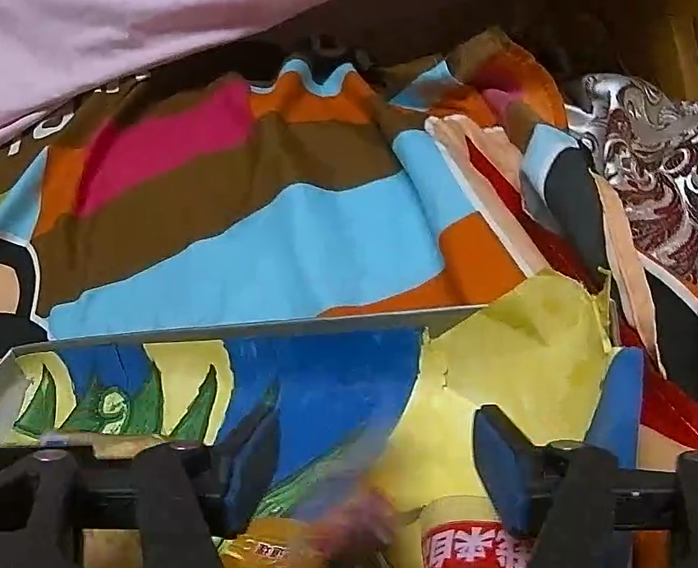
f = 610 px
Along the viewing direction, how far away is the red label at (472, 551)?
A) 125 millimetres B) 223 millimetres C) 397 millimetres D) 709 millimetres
A) 125 millimetres

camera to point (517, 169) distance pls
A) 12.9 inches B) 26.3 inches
A) 12.9 inches

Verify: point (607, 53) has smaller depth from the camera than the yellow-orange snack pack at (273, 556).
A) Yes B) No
B) No

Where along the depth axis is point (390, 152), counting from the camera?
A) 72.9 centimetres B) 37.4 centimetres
B) 37.4 centimetres

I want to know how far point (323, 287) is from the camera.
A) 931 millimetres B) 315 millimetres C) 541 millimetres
B) 315 millimetres

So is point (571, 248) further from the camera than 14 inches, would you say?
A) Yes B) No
B) No

